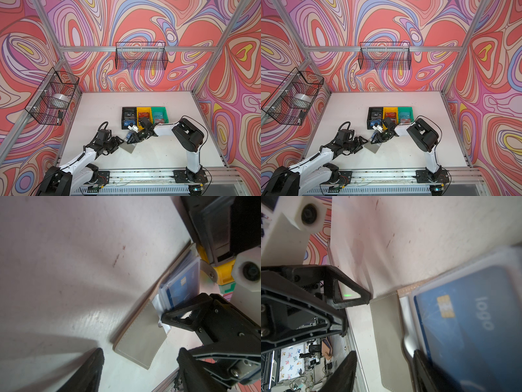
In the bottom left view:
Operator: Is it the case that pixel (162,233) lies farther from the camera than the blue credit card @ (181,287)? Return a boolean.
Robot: false
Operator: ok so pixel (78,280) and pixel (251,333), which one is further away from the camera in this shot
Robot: pixel (251,333)
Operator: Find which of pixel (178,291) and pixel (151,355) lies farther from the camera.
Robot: pixel (151,355)
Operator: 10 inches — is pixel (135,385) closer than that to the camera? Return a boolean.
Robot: true
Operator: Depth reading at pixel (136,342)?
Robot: 5.3 inches
